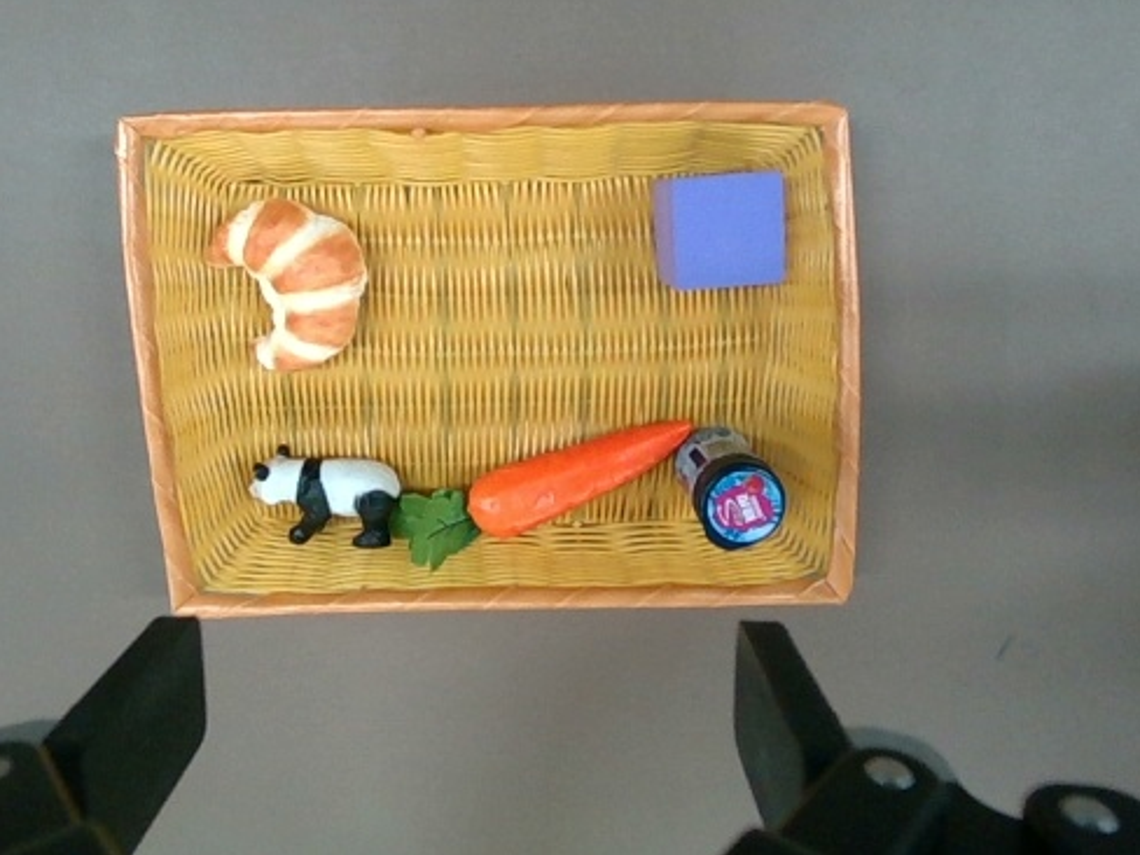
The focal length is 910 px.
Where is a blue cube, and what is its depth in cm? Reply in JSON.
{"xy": [718, 223], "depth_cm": 48.6}
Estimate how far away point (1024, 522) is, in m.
0.583
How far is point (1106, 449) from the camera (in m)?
0.577
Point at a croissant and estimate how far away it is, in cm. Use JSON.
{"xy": [302, 258], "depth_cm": 49.8}
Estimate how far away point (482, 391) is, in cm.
55.9
